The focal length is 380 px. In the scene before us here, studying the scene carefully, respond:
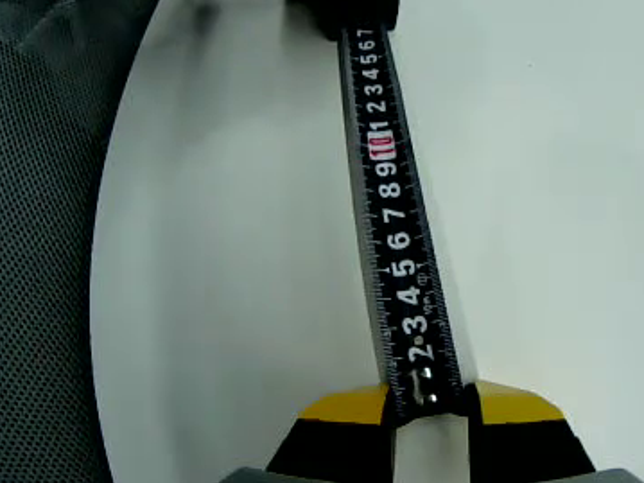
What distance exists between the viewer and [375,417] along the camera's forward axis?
0.087 meters

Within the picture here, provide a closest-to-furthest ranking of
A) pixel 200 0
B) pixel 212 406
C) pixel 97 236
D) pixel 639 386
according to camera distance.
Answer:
pixel 639 386, pixel 212 406, pixel 97 236, pixel 200 0

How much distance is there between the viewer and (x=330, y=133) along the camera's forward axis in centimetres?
16.5

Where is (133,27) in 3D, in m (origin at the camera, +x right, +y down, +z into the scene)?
(-0.168, -0.163, 0.251)

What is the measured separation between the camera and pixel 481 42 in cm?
15.9

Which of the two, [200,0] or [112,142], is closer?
[112,142]

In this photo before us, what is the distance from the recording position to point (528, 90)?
0.476 feet

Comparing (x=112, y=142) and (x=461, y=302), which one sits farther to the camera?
(x=112, y=142)

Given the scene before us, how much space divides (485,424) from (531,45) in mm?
175

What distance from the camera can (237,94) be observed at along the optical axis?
7.40 inches

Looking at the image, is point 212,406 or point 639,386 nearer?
point 639,386

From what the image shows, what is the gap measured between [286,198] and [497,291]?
93 mm

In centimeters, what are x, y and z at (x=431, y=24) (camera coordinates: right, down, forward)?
(5.2, -11.4, 17.0)

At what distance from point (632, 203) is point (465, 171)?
0.075 metres

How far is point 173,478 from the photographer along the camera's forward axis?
14.2cm

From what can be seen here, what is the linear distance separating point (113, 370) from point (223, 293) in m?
0.079

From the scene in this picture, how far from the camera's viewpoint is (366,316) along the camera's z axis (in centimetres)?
13.9

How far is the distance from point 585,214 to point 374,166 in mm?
88

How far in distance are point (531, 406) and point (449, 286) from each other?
6.0 centimetres

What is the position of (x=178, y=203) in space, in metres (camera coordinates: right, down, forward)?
(-0.071, -0.017, 0.177)

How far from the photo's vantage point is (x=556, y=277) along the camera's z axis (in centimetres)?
12.2

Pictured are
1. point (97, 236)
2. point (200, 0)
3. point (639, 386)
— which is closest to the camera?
point (639, 386)

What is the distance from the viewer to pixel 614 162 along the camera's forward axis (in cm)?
12.5
